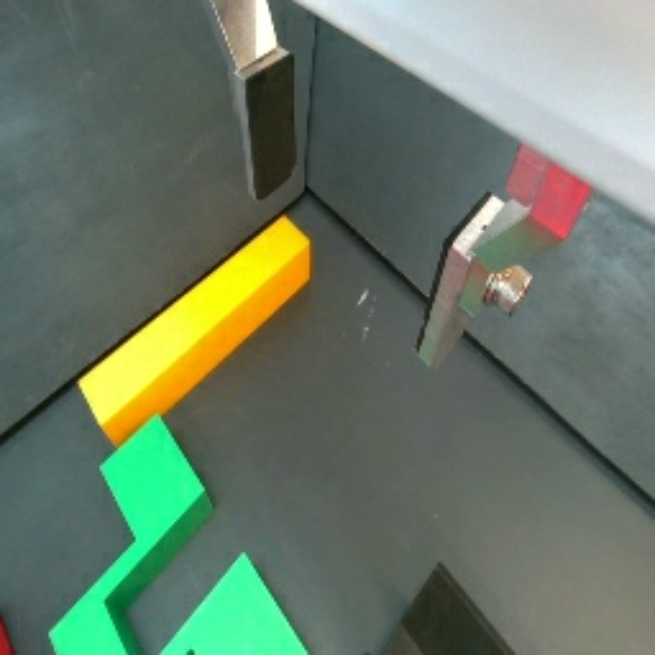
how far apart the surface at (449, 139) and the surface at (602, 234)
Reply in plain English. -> The vector from the surface at (449, 139) to the surface at (602, 234) has a length of 11.9cm.
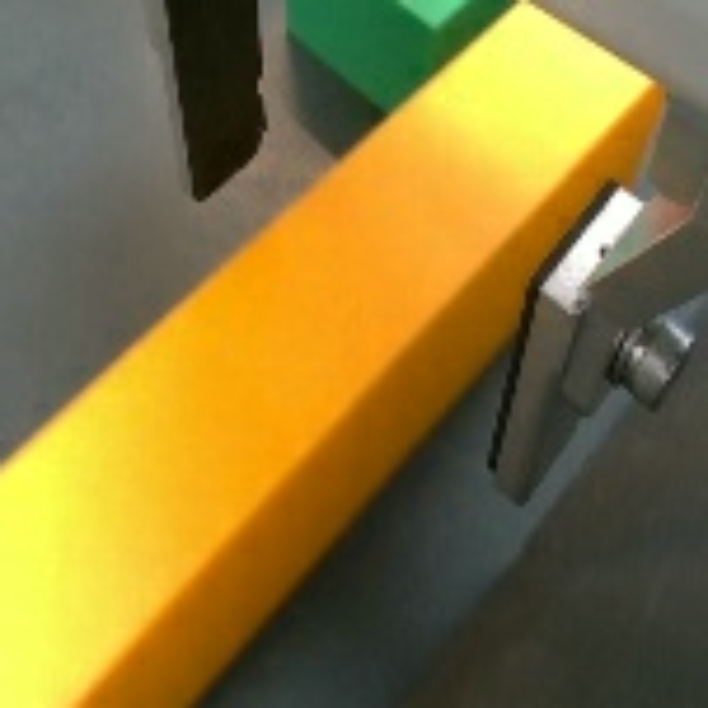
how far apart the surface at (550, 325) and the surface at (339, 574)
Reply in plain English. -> The vector from the surface at (550, 325) to the surface at (339, 574) has a length of 7.5cm.
